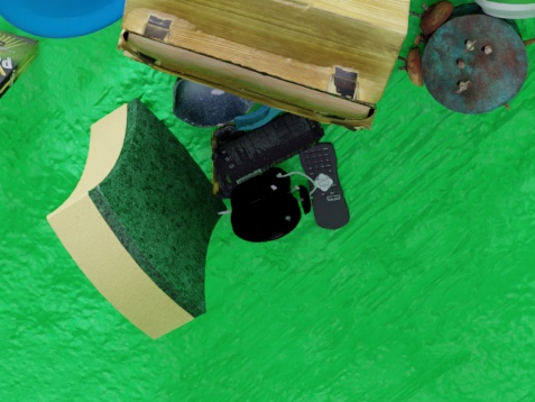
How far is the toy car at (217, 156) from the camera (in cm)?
130.4
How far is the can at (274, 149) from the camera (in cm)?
125.8
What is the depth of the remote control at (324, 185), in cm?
131.1
